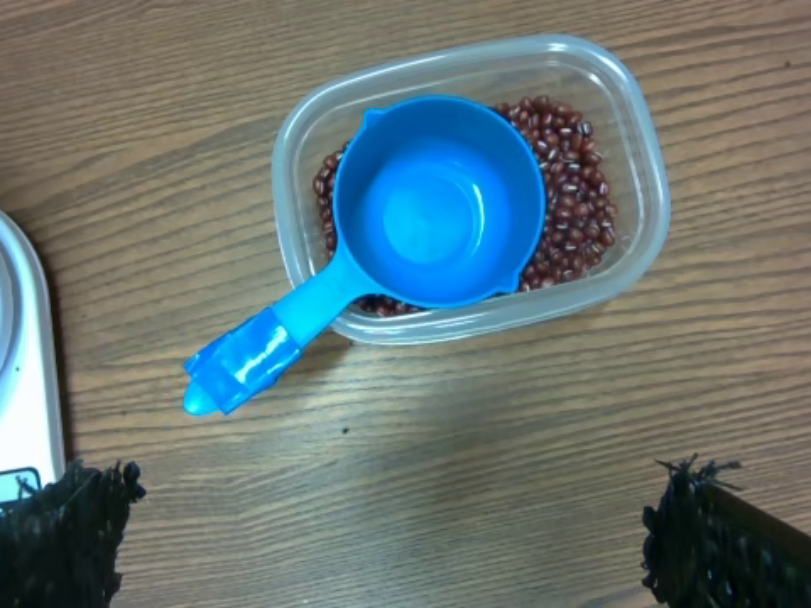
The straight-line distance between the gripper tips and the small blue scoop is 7 inches.
